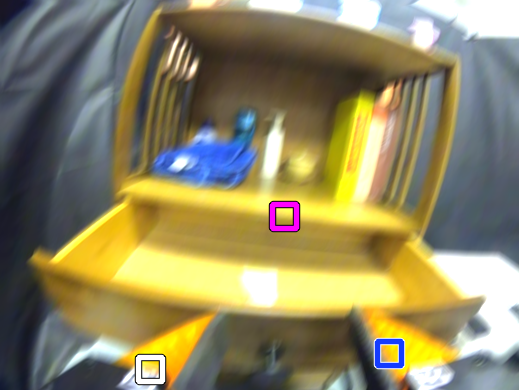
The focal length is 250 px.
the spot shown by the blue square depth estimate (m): 0.074
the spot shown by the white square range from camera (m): 0.066
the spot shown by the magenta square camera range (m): 0.432
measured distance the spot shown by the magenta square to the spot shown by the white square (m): 0.378
